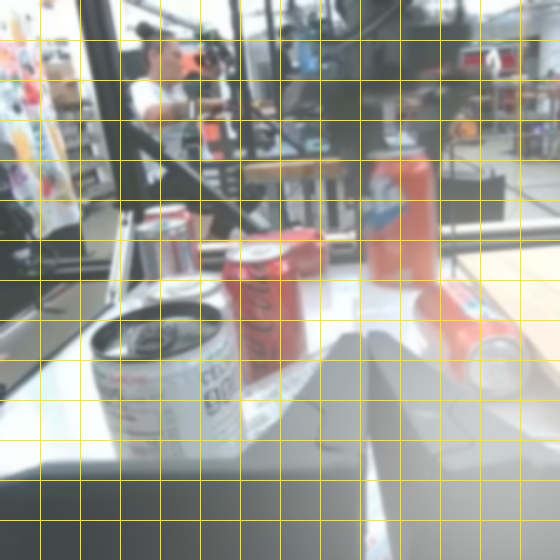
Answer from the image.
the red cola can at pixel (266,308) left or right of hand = Left.
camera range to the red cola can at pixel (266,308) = 16 inches.
